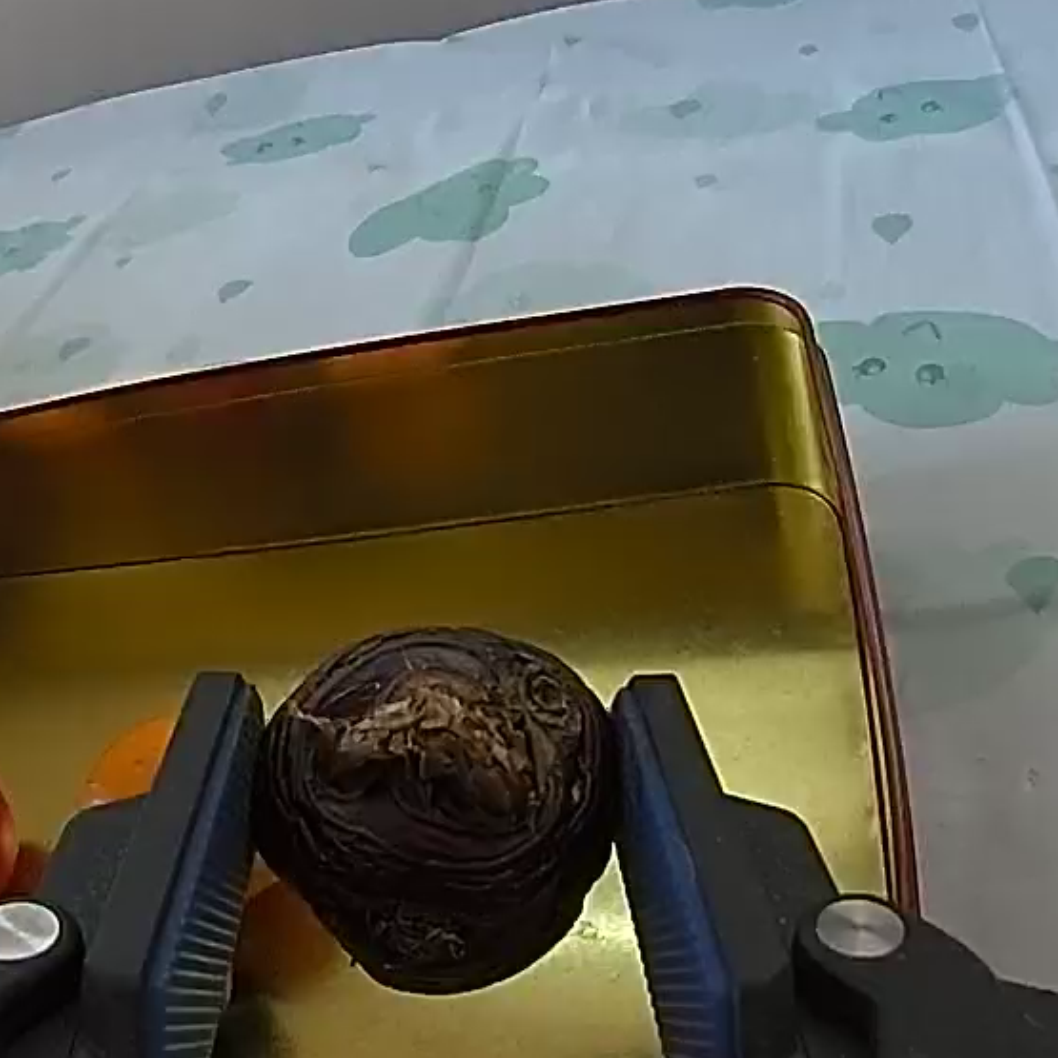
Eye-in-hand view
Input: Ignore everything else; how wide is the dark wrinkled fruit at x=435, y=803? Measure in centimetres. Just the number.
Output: 4
